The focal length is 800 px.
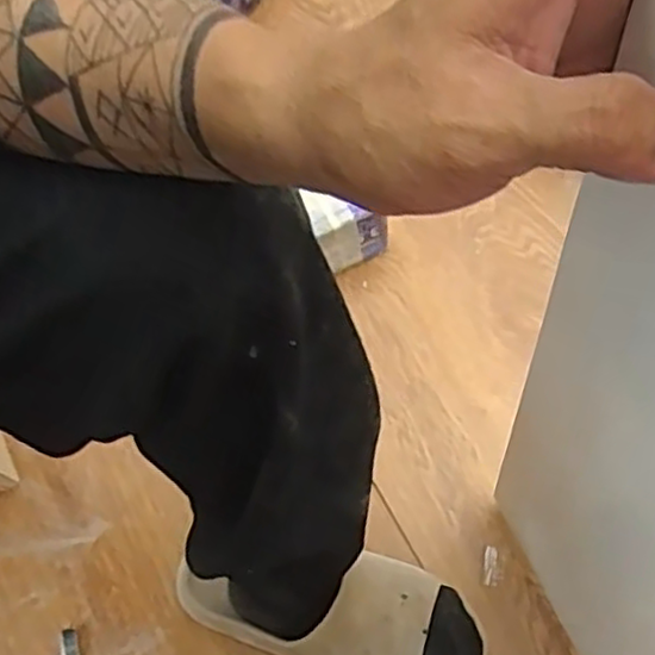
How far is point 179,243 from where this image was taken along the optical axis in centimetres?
36.6

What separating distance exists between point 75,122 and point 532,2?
0.175 metres

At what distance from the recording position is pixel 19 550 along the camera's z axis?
0.813 metres

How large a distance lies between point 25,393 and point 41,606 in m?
0.450

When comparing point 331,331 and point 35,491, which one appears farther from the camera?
point 35,491

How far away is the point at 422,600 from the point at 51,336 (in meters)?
0.425

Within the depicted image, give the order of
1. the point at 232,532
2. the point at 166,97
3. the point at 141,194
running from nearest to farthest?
1. the point at 166,97
2. the point at 141,194
3. the point at 232,532

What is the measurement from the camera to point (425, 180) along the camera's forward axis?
0.765 ft

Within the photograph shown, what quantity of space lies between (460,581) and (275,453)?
368mm

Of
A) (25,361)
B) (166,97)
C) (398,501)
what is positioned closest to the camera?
(166,97)

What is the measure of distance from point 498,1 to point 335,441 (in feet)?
1.007

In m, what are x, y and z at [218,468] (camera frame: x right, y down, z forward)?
(-0.061, 0.082, 0.468)

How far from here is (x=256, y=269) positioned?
1.245 ft

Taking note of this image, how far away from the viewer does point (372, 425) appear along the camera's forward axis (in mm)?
525

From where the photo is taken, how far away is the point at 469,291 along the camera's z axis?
886 mm

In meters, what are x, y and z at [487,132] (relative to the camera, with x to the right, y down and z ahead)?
(0.043, -0.050, 0.216)

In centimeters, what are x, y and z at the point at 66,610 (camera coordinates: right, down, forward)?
(-24.3, 27.0, 77.6)

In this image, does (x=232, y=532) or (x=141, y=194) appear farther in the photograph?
(x=232, y=532)

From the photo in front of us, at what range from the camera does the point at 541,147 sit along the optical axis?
0.214m

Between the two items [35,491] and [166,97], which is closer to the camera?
[166,97]

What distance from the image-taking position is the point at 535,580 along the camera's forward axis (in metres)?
0.733

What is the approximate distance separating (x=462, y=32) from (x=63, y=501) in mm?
725

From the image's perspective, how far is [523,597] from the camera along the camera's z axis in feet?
2.381
